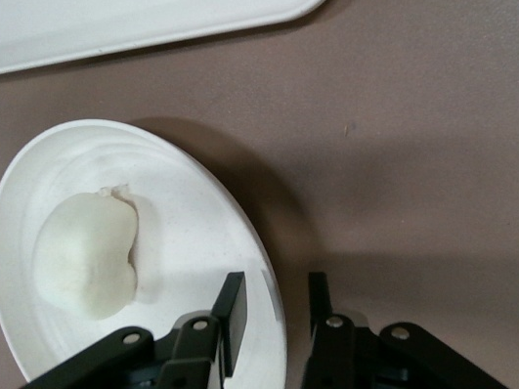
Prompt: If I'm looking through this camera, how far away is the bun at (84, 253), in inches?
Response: 7.2 in

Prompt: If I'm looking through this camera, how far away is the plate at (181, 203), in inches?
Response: 7.7 in

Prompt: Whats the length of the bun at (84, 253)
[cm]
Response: 6.2 cm

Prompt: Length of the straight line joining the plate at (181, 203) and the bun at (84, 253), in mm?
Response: 51 mm

